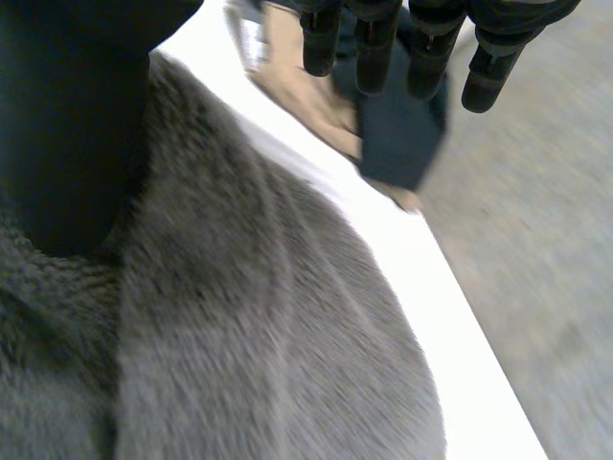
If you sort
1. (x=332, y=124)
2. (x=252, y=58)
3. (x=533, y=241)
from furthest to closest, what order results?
1. (x=533, y=241)
2. (x=332, y=124)
3. (x=252, y=58)

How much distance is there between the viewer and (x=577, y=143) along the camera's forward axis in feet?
1.995

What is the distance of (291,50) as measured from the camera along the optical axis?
442mm

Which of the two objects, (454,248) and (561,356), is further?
(454,248)

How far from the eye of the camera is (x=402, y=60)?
0.501 metres

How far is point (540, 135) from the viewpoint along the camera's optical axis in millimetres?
647

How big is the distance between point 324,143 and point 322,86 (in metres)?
0.069

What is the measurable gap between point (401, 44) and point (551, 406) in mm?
550

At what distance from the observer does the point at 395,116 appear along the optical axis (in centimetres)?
50.7

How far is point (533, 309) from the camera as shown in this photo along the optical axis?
1.911ft

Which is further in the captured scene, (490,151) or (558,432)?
(490,151)

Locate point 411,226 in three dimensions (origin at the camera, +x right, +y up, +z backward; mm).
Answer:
(175, 0, -611)

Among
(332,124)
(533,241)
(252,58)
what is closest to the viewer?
(252,58)

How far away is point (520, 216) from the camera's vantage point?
632 mm

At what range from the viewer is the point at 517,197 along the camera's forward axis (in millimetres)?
643

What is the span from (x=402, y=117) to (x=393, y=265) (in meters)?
0.208

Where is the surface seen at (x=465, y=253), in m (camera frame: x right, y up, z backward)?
(0.290, -0.048, -0.674)

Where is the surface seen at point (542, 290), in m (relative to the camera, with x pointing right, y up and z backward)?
(0.372, -0.099, -0.581)

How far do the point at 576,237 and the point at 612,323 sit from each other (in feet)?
0.429

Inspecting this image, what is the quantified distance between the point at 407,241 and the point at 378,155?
13.2 cm

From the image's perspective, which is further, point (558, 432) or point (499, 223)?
point (499, 223)

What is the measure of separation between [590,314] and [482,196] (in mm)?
248

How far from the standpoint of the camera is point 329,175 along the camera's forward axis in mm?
434
